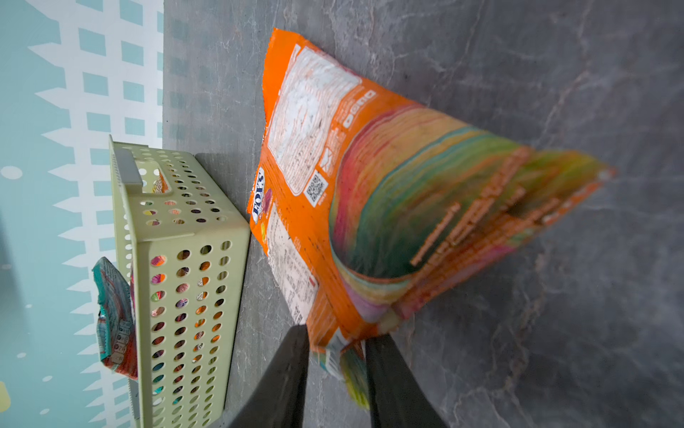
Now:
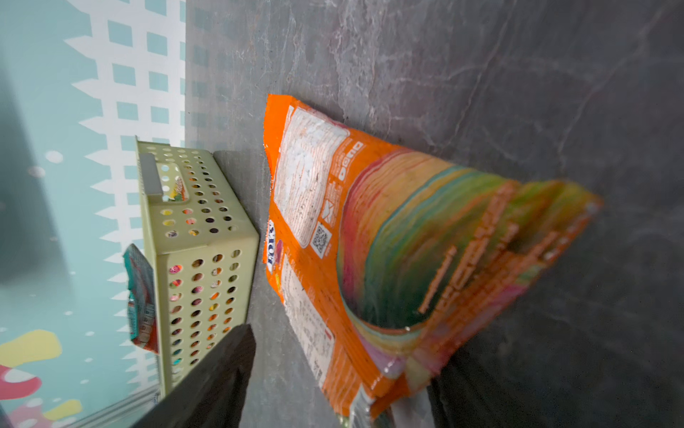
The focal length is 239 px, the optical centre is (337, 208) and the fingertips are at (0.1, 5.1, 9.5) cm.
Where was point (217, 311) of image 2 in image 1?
[205, 315]
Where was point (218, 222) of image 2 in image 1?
[205, 213]
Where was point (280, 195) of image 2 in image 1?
[277, 141]
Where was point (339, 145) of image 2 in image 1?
[349, 91]
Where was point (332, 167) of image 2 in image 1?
[338, 113]
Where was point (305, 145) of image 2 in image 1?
[310, 87]
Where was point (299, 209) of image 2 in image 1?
[296, 156]
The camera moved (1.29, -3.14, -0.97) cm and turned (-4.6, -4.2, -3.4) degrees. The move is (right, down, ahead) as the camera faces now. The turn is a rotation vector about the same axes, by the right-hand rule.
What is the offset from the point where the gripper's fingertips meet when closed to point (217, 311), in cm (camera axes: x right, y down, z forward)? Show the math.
Same point in image 1: (205, 315)
Lens distortion: small
Corrected for the turn = (205, 315) rotated by (4.6, 4.2, 3.4) degrees = (225, 282)
Disparity in y = 282 − 311 = -29 px
Pixels from centre = 282 − 208 = 74 px
Depth = (focal length × move down − pixels from centre × move ahead) / disparity = (239 × (-3.14) − 74 × (-0.97)) / (-29) = (-750.46 − (-71.78)) / (-29) = -678.68 / (-29) = 23.4 cm
Right of the camera ≈ -11.7 cm
Down from the camera ≈ 9.4 cm
Offset = (right, down, depth) − fingertips = (-11.7, 9.4, 23.4) − (0.1, 5.1, 9.5) = (-11.8, 4.3, 13.9) cm
Between the fingers? no
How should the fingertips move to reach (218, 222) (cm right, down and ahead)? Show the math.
Same point in image 1: (205, 213)
Lens distortion: small
Corrected for the turn = (205, 213) rotated by (4.6, 4.2, 3.4) degrees = (227, 187)
Disparity in y = 187 − 222 = -35 px
Pixels from centre = 187 − 208 = -21 px
Depth = (focal length × move down − pixels from centre × move ahead) / disparity = (239 × (-3.14) − (-21) × (-0.97)) / (-35) = (-750.46 − 20.37) / (-35) = -770.83 / (-35) = 22.0 cm
Right of the camera = (x − centre x) × depth / focal length = (218 − 337) × 22.0 / 239 = -11.0 cm
Down from the camera = (y − centre y) × depth / focal length = (222 − 208) × 22.0 / 239 = 1.3 cm
Offset = (right, down, depth) − fingertips = (-11.0, 1.3, 22.0) − (0.1, 5.1, 9.5) = (-11.1, -3.8, 12.5) cm
Between the fingers? no
